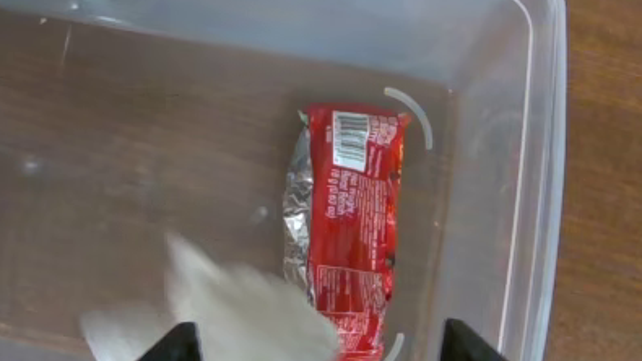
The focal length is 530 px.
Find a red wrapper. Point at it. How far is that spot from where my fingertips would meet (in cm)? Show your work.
Where the fingertips would meet: at (319, 349), depth ≈ 9.5 cm
Red wrapper: at (353, 130), depth ≈ 24.9 cm
Forward = object depth - fingertip depth = 24.9 - 9.5 = 15.4 cm
Right of the fingertips ≈ 1.5 cm
Down from the fingertips ≈ -4.8 cm
Straight-line distance = √(forward² + right² + down²) = √(15.4² + 1.5² + (-4.8)²) = 16.2 cm
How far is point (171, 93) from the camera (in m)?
0.276
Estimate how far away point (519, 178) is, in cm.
16.9
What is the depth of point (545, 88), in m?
0.172
